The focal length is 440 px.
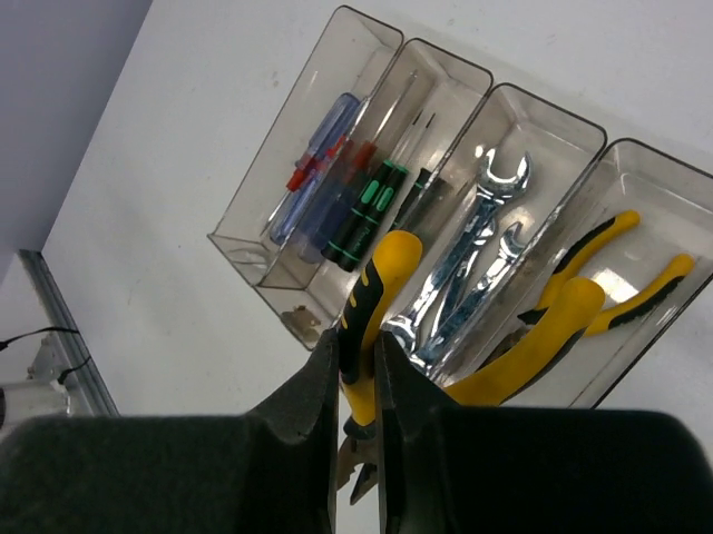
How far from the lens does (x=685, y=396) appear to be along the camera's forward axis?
0.252 m

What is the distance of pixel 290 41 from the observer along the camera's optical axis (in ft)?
1.455

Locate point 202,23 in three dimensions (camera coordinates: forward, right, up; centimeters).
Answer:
(52.6, -19.4, 29.9)

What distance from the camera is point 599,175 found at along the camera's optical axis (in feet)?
0.828

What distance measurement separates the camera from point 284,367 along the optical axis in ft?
1.363

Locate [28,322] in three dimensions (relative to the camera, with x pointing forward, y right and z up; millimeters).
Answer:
(694, -534, -83)

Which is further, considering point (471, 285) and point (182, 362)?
point (182, 362)

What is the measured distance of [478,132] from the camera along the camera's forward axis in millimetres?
287

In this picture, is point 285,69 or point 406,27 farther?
point 285,69

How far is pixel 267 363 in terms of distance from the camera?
16.83 inches

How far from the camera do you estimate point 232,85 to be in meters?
0.487

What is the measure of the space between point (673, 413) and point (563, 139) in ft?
0.601

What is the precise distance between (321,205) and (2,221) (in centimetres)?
64.0

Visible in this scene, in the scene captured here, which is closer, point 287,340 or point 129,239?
point 287,340

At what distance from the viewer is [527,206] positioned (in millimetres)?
304

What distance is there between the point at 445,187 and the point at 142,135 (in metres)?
0.455

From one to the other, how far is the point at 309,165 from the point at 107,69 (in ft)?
1.545

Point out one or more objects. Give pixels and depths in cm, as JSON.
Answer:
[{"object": "bins", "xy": [256, 251], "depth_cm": 40.8}, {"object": "yellow-black handle", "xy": [379, 284], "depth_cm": 12.0}]
